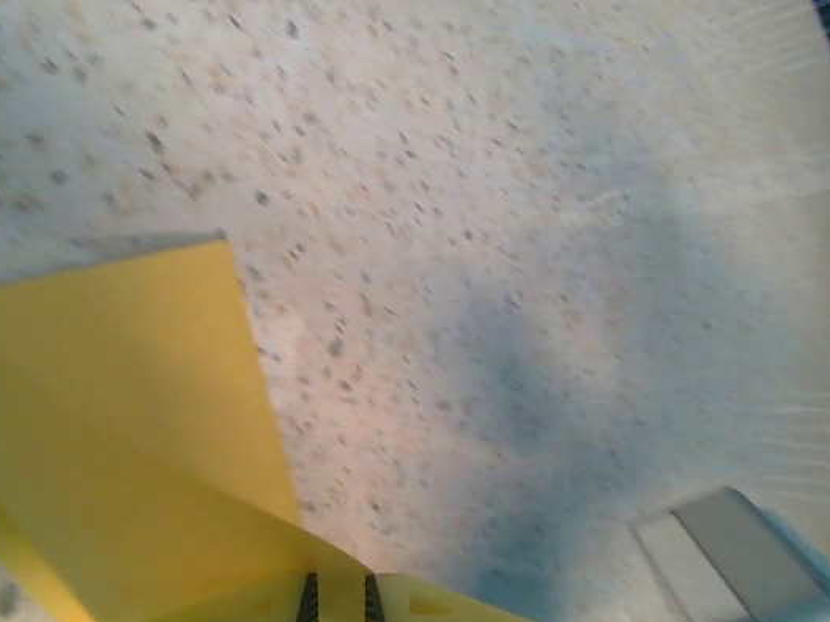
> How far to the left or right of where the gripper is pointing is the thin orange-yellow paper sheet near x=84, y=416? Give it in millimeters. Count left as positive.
46
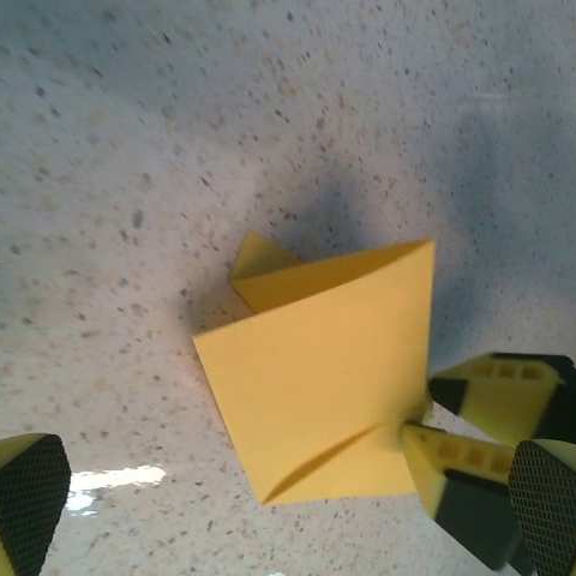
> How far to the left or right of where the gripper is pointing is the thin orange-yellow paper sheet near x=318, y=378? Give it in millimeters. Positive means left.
-12
